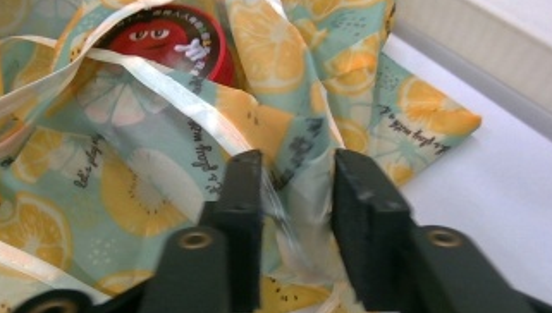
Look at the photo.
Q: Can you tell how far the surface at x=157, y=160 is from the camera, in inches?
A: Around 5.1 inches
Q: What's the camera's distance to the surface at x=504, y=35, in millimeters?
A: Around 195 millimeters
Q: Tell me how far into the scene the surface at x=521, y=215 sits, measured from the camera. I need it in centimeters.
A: Around 17.4 centimeters
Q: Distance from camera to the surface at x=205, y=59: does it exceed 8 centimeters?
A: Yep
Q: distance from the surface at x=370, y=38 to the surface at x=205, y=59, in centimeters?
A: Around 8.8 centimeters
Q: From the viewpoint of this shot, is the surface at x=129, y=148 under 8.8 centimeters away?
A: Nope
